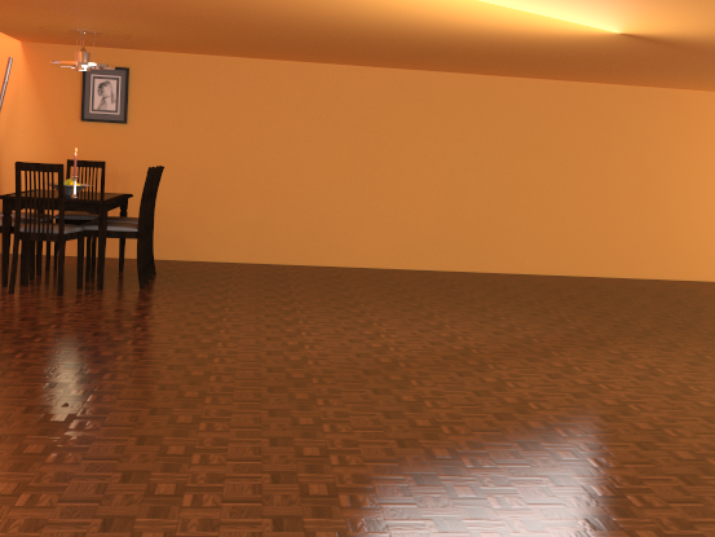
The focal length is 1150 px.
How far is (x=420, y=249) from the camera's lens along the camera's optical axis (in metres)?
9.91

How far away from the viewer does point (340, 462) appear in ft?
11.8

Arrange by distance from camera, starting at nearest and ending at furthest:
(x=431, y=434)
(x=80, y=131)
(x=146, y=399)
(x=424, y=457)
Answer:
(x=424, y=457) < (x=431, y=434) < (x=146, y=399) < (x=80, y=131)

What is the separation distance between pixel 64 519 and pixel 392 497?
0.87 m

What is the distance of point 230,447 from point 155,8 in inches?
139

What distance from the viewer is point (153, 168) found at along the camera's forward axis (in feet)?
25.2

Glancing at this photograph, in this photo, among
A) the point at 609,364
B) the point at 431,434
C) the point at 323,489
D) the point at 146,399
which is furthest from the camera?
the point at 609,364

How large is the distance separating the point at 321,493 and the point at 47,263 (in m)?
5.71

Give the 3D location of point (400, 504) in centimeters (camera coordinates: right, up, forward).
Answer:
(12, -65, 319)

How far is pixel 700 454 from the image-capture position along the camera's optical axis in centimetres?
385

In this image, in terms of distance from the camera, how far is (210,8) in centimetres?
638

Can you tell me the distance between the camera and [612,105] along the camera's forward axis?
32.6 ft

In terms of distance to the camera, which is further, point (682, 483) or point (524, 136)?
point (524, 136)

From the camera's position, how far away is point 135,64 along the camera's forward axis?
9562 mm

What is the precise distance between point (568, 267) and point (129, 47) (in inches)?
163

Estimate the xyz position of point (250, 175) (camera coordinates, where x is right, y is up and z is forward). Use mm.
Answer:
(-892, 783, 9725)

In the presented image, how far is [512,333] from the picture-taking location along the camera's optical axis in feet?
21.2

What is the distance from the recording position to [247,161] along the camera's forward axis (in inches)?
382

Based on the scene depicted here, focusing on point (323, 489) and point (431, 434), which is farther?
point (431, 434)

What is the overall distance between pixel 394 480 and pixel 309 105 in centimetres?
662

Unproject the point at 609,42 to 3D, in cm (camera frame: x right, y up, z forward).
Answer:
(150, 135, 667)

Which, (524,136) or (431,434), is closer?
(431,434)

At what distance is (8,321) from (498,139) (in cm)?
501
